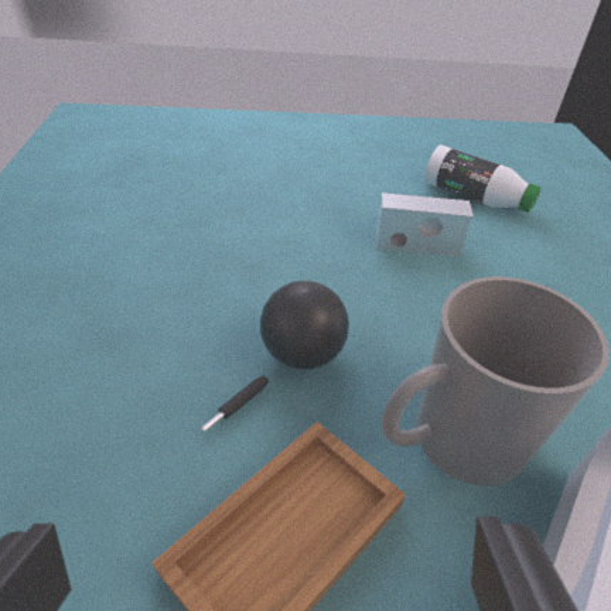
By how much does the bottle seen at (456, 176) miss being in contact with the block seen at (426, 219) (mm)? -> 79
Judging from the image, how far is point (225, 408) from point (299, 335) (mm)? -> 71
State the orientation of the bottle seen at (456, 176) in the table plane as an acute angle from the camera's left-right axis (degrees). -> 37
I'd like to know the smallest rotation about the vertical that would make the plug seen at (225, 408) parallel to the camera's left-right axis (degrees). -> 48
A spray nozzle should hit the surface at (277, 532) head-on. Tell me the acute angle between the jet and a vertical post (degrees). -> 0
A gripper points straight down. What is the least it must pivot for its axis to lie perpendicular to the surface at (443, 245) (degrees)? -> 90
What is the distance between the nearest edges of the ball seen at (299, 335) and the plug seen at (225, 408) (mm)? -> 14
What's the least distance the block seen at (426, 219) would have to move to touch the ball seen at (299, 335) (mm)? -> 132
